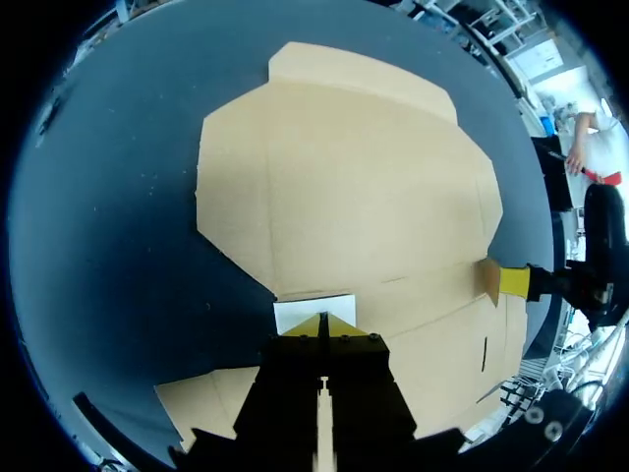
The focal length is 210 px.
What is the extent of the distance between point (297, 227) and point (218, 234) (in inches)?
1.67

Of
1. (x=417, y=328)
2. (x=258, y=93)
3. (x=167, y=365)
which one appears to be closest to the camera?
(x=167, y=365)

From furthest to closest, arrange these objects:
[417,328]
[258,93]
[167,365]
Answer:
1. [417,328]
2. [258,93]
3. [167,365]

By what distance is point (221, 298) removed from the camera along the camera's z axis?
9.8 centimetres

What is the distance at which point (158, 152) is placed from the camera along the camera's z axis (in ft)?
0.290

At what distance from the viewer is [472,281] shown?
0.149m

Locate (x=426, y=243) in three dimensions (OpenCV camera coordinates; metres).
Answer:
(0.073, 0.000, 0.134)

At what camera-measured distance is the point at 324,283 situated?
0.369 feet

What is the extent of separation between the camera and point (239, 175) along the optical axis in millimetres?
102

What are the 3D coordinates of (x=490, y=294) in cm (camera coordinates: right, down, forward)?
(16.1, 5.0, 14.6)

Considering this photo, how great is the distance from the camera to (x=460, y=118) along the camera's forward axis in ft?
0.546

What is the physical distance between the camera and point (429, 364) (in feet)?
0.438

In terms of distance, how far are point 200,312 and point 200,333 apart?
13 mm

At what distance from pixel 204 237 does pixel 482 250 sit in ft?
0.728

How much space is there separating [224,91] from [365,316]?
0.572 ft

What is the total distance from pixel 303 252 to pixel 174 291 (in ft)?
0.252

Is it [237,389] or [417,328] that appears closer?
[237,389]

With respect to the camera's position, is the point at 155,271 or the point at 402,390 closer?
the point at 155,271

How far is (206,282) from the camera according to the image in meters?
0.096

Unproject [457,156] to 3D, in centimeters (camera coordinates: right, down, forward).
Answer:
(12.6, -8.1, 15.3)

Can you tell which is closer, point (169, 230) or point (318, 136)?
point (169, 230)

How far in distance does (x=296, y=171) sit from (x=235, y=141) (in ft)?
0.136

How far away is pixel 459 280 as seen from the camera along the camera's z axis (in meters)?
0.144
